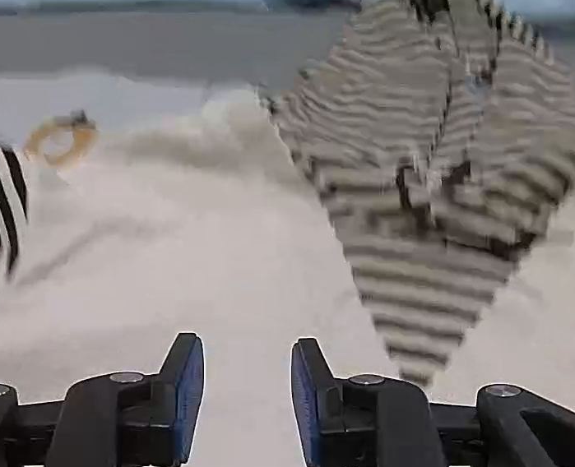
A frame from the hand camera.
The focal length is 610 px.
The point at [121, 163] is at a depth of 17.8 inches.
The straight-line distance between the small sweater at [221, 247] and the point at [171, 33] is 12.7 inches.
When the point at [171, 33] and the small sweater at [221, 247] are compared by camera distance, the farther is the point at [171, 33].
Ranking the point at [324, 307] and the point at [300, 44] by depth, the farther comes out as the point at [300, 44].
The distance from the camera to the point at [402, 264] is 14.2 inches.
